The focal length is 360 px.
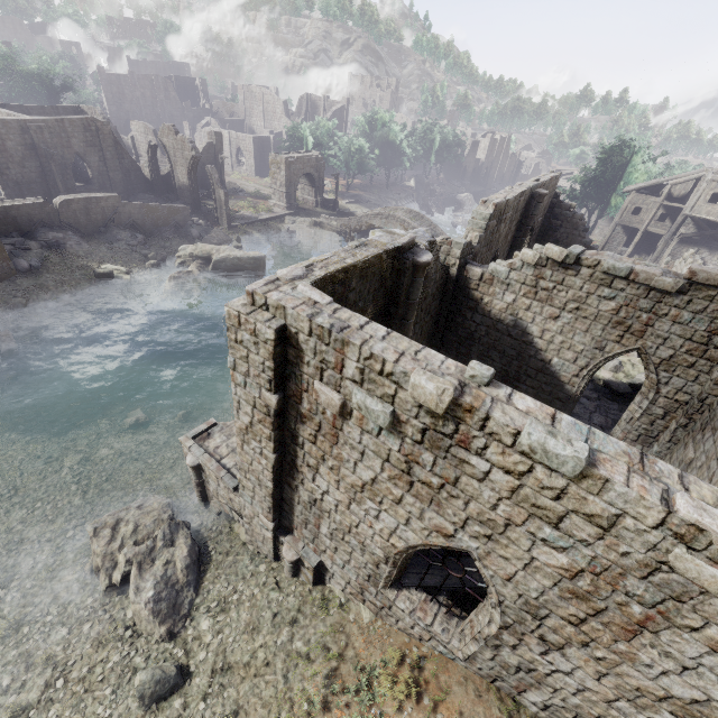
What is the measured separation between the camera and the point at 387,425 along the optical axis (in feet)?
18.1

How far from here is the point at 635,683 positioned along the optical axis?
16.5 ft

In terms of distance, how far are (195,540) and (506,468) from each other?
11.3 meters

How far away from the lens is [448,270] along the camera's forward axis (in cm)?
1383

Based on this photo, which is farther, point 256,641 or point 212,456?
point 212,456

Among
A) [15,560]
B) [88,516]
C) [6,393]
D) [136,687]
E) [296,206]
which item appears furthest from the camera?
[296,206]

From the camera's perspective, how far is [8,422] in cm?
1622

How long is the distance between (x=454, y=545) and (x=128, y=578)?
10.0 meters

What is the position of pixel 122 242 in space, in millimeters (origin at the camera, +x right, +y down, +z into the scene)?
(-19436, -9557, 29547)

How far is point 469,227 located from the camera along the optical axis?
50.8 feet

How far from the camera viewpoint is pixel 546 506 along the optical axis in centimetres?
456

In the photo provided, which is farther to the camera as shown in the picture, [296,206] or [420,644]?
[296,206]

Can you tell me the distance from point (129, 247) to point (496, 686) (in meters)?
35.0

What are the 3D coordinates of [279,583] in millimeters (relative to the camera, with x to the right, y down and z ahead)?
(-2260, 6427, 10258)

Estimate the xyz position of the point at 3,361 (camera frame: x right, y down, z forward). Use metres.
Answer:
(-18.70, 0.15, 18.91)

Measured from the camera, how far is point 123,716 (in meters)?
7.89

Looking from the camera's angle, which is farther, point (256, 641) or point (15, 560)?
point (15, 560)

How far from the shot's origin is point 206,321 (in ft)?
87.7

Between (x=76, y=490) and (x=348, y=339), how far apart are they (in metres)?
14.5

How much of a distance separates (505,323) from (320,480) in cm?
978

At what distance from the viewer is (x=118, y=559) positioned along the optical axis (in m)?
10.4

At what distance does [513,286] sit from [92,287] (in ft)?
89.3

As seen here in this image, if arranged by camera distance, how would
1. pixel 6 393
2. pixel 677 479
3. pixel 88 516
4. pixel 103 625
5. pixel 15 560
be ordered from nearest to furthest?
pixel 677 479, pixel 103 625, pixel 15 560, pixel 88 516, pixel 6 393
